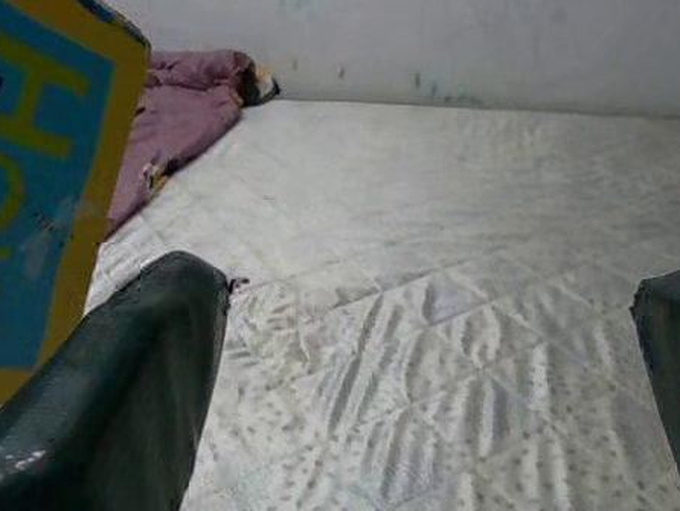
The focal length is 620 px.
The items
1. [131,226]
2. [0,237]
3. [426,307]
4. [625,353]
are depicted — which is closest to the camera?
[0,237]

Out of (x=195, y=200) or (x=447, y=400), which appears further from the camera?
(x=195, y=200)

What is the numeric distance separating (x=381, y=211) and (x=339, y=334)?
1.068ft

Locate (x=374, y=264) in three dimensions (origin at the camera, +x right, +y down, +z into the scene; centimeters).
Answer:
(4.9, 1.3, 87.1)

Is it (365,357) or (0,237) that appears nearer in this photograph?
(0,237)

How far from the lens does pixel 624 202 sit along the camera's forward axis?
3.281ft

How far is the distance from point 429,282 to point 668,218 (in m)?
0.430

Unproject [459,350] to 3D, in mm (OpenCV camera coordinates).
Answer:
(137, 108, 701)

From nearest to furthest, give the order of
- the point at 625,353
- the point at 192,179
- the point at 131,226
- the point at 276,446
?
the point at 276,446, the point at 625,353, the point at 131,226, the point at 192,179

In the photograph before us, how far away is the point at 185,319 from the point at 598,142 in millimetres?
1297

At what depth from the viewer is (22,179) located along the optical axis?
0.242 m

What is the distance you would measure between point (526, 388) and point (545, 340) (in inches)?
3.43

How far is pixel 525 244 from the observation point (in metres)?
0.897

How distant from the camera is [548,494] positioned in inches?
20.73

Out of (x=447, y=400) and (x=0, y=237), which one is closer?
(x=0, y=237)

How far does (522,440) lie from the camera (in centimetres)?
58.2

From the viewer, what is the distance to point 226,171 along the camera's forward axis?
46.72 inches

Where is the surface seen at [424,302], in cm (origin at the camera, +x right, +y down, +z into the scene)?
(10.8, 6.0, 78.5)

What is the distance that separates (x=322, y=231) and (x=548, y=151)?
52.8 cm

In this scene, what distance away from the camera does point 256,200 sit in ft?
3.502

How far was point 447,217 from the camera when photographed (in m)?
0.985

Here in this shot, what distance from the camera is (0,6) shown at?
9.05 inches

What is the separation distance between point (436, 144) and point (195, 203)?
19.69 inches
